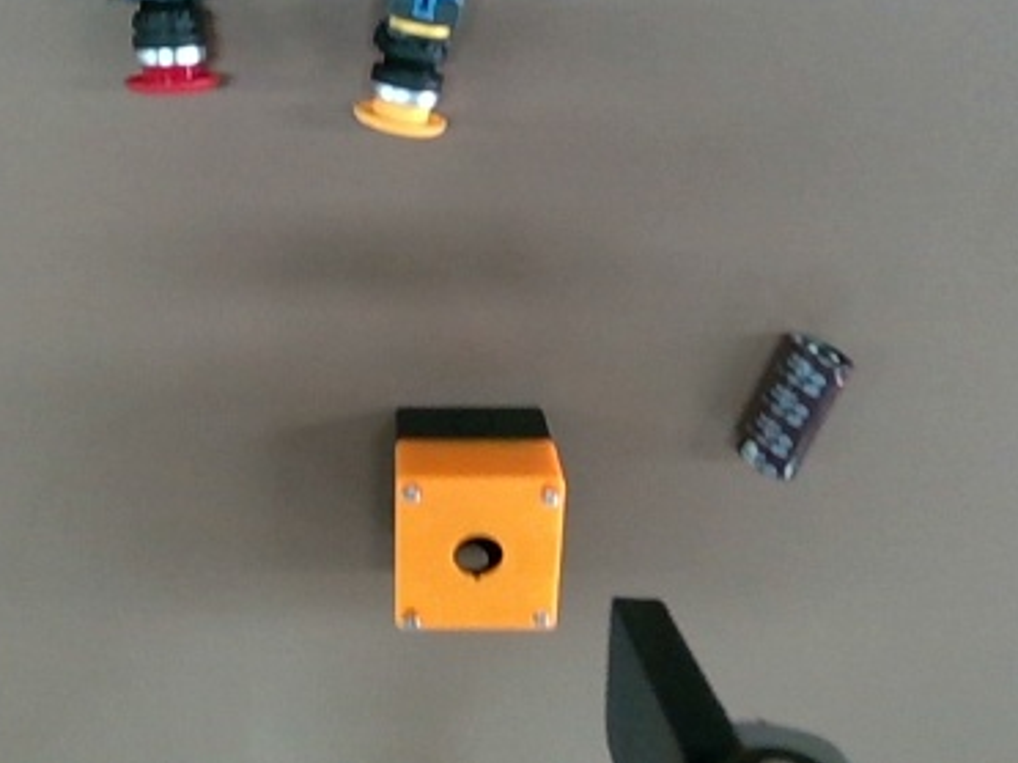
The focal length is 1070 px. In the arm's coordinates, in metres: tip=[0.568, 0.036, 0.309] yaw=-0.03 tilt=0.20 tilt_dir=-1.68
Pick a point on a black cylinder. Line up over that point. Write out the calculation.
Black cylinder: at (791, 407)
Going straight down, the gripper lands at: (356, 151)
Gap right in the image ≈ 0.197 m
Gap up in the image ≈ -0.115 m
Image right, in the arm's axes = (cos(yaw), sin(yaw)) = (cos(-0.03), sin(-0.03)) = (1.000, -0.030)
Image up, in the arm's axes = (-sin(yaw), cos(yaw)) = (0.030, 1.000)
Move = gap right × image right + gap up × image up = 0.197 × (1.000, -0.030) + (-0.115) × (0.030, 1.000) = (0.194, -0.121) m
New position = tip + move = (0.568, 0.036) + (0.194, -0.121) = (0.762, -0.085) m
Distance to move = √(0.194² + (-0.121)²) = 0.229 m
Lined up already (within 0.02 m)? 0.229 ≥ 0.02, so no
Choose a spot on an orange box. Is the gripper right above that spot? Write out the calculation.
Orange box: at (478, 520)
Going straight down, the gripper lands at: (356, 151)
Gap right in the image ≈ 0.052 m
Gap up in the image ≈ -0.148 m
Image right, in the arm's axes = (cos(yaw), sin(yaw)) = (cos(-0.03), sin(-0.03)) = (1.000, -0.030)
Image up, in the arm's axes = (-sin(yaw), cos(yaw)) = (0.030, 1.000)
Move = gap right × image right + gap up × image up = 0.052 × (1.000, -0.030) + (-0.148) × (0.030, 1.000) = (0.048, -0.150) m
New position = tip + move = (0.568, 0.036) + (0.048, -0.150) = (0.616, -0.114) m
Distance to move = √(0.048² + (-0.150)²) = 0.157 m
Lined up (within 0.02 m)? 0.157 ≥ 0.02, so no
